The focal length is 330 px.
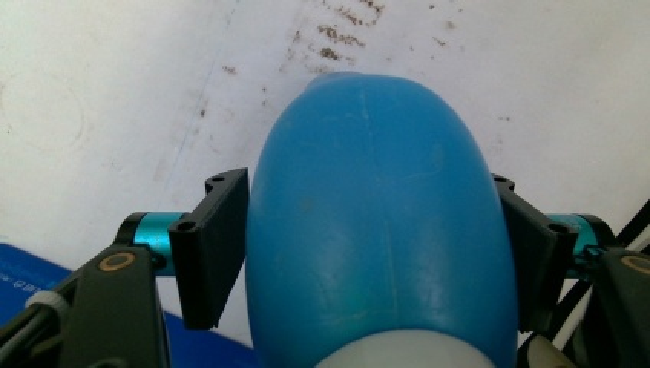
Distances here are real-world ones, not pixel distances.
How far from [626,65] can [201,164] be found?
270 mm

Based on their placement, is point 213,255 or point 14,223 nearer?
point 213,255

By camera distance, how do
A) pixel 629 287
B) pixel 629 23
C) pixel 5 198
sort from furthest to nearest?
pixel 5 198, pixel 629 23, pixel 629 287

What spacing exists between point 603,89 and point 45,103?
34.7 centimetres

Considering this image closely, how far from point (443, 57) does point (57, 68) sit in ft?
0.77

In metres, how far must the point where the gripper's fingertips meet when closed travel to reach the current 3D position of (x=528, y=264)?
0.05

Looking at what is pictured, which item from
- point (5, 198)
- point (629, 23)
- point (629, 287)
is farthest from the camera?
point (5, 198)

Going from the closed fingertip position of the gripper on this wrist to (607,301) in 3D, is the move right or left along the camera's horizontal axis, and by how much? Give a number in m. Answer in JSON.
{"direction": "right", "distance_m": 0.043}

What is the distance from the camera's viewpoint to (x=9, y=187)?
0.22 m

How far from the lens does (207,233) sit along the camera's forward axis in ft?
0.26

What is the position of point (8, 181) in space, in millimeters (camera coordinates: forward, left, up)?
(222, 213, 2)

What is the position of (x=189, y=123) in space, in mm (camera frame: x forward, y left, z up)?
(211, 86, 39)

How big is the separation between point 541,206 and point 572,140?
0.05 meters

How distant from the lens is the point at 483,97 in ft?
0.67

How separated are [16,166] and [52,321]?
8.81 inches

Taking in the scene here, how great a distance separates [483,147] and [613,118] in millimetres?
82

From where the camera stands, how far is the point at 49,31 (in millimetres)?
194

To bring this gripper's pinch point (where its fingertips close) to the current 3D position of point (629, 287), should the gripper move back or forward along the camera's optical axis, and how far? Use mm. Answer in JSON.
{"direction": "back", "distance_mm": 52}

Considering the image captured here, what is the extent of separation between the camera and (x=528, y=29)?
0.633 ft

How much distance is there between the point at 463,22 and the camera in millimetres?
192

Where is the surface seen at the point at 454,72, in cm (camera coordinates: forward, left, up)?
(20.1, -7.8, 6.8)

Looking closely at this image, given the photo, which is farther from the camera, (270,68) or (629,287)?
(270,68)

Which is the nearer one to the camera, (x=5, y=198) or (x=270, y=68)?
(x=270, y=68)

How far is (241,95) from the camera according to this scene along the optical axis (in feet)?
0.68

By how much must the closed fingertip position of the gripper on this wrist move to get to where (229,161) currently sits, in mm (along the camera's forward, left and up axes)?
(105, 73, 22)

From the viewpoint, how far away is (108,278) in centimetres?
6.3

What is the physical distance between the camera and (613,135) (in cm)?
21.3
